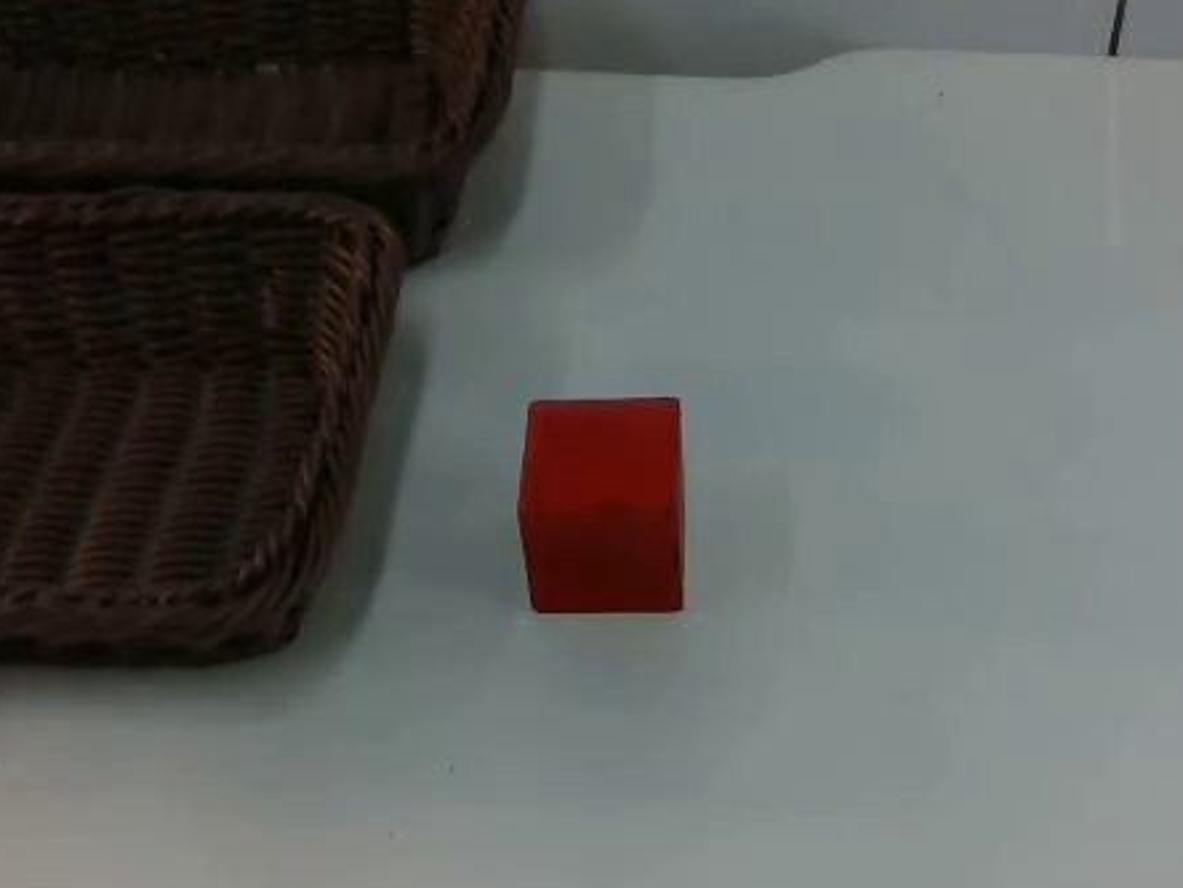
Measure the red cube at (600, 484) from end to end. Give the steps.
Physical size ≈ 6.6 cm
Opposite edges: (600, 401), (600, 612)
Size in the image = 612 - 401 = 211 px
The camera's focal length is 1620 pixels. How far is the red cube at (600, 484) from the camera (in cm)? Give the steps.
Distance from the camera = focal length * physical size / size in the image = 1620 * 6.6 / 211 = 50.7 cm
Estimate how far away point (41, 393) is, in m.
0.579
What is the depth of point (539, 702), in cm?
49.8
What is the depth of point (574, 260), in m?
0.641
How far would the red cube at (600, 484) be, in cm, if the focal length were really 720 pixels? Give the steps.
Distance from the camera = focal length * physical size / size in the image = 720 * 6.6 / 211 = 22.5 cm
